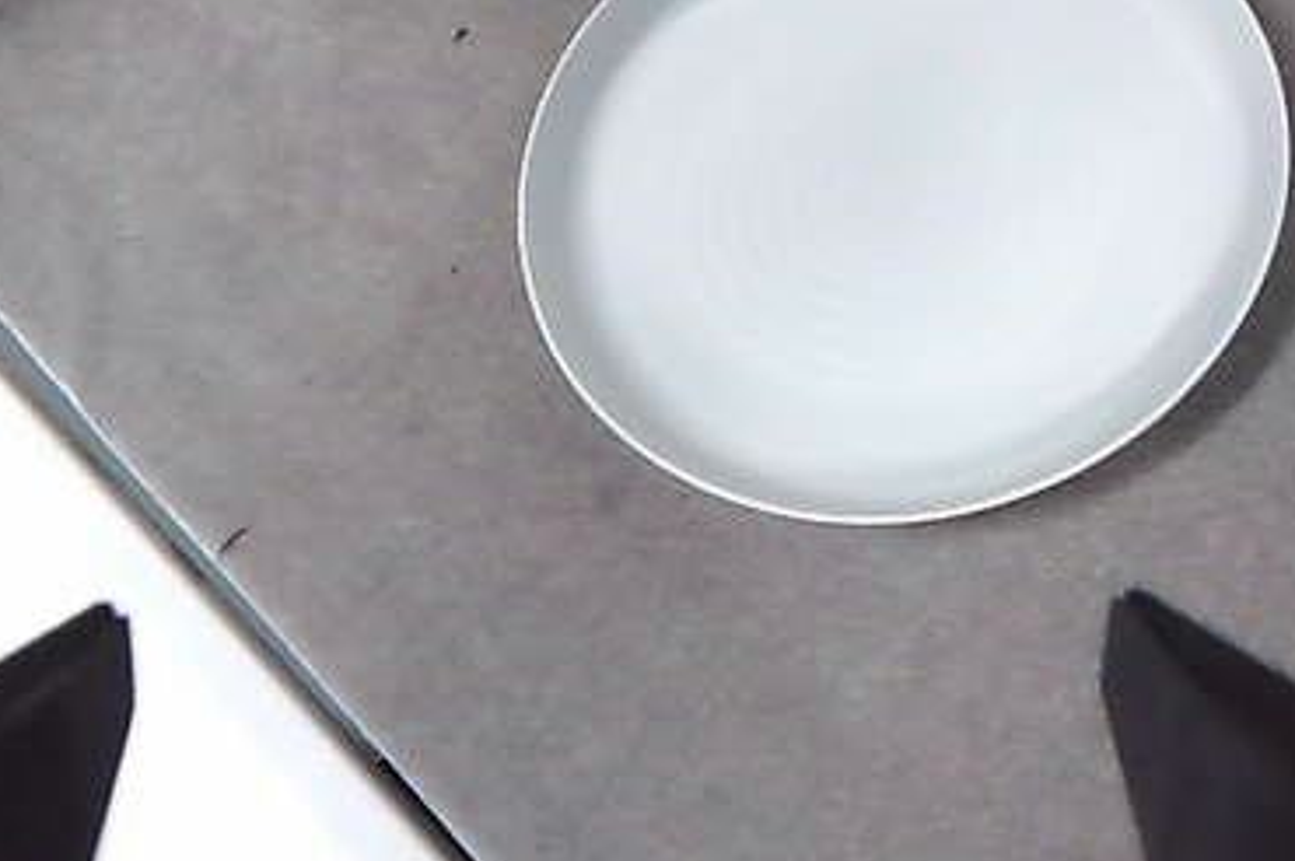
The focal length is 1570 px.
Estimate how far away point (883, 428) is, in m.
0.368
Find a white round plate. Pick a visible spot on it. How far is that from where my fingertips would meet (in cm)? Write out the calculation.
Where the fingertips would meet: pixel (631, 647), depth ≈ 12.3 cm
White round plate: pixel (908, 169), depth ≈ 39.5 cm
Ahead = object depth - fingertip depth = 39.5 - 12.3 = 27.2 cm
Right of the fingertips ≈ 7.1 cm
Down from the fingertips ≈ -5.4 cm
Distance = sqrt(ahead^2 + right^2 + down^2) = sqrt(27.2^2 + 7.1^2 + (-5.4)^2) = 28.6 cm
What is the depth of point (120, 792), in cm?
39.0
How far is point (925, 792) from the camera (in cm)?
33.5
